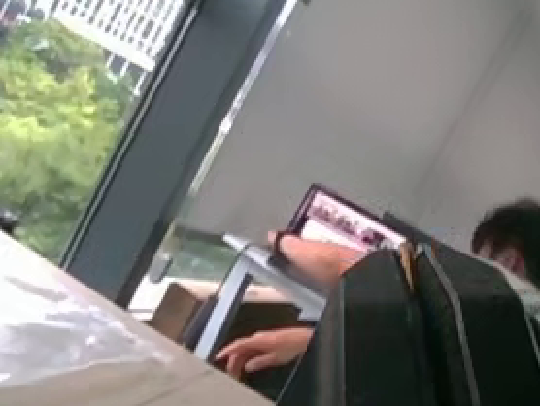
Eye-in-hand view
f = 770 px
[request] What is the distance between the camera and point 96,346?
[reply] 65.6 cm.
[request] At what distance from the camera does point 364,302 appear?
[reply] 8.0 cm.
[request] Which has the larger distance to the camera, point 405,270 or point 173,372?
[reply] Point 173,372.
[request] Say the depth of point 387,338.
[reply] 7.2 cm.
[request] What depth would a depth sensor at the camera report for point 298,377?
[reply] 7.3 cm.
